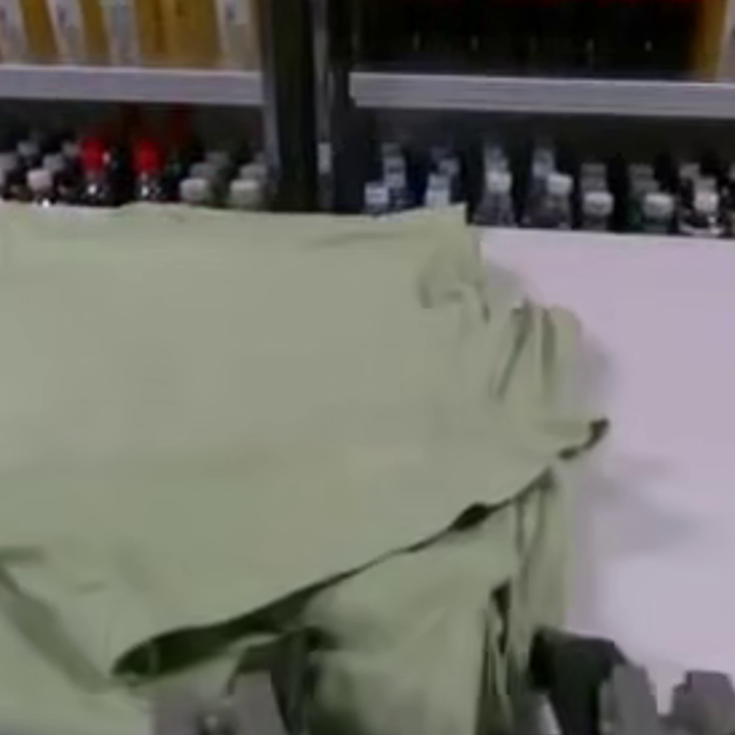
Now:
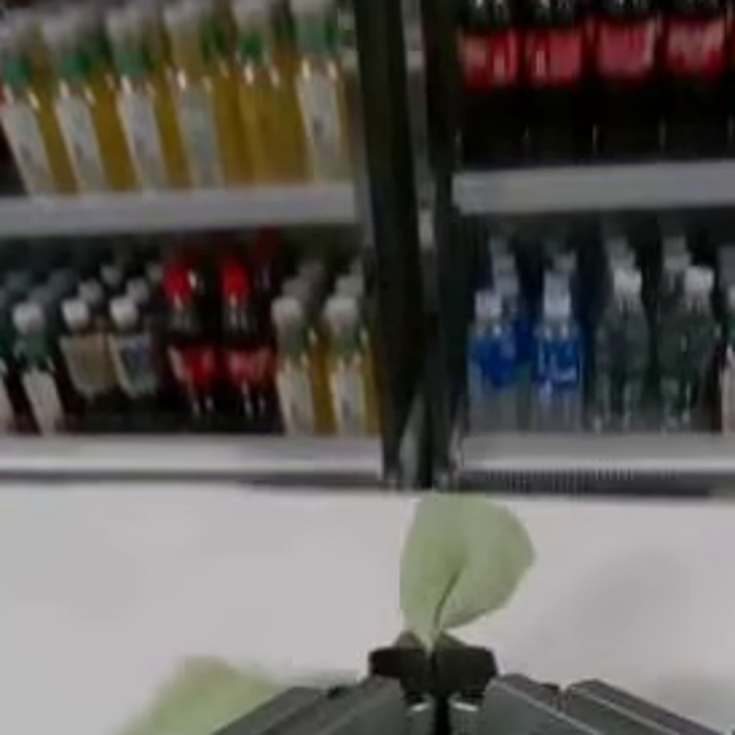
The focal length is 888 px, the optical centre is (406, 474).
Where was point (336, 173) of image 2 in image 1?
[245, 61]
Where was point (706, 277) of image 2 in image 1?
[567, 182]
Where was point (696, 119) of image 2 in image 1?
[561, 37]
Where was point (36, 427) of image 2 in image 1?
out of view
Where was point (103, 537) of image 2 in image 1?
[52, 222]
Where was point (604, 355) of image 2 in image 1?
hidden
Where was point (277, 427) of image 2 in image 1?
hidden
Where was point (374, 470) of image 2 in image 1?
hidden
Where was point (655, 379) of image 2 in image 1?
hidden
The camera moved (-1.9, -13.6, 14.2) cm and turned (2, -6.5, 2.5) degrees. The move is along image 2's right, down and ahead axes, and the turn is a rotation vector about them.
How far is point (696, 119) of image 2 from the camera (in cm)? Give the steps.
Match in image 1: (561, 37)
Lens distortion: small
Without the rotation = (561, 37) rotated by (-2, 6.5, -2.5) degrees = (645, 56)
Shift in y = 56 - 119 = -63 px
Pixels from centre = 56 - 474 = -418 px
Depth = (focal length * move down - pixels from centre * move ahead) / shift = (888 * (-13.6) - (-418) * 14.2) / (-63) = (-12076.8 - (-5935.6)) / (-63) = -6141.2 / (-63) = 97.5 cm
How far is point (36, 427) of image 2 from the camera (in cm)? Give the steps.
Match in image 1: out of view, so can't triangulate
Depth by eye ~ 124.1 cm
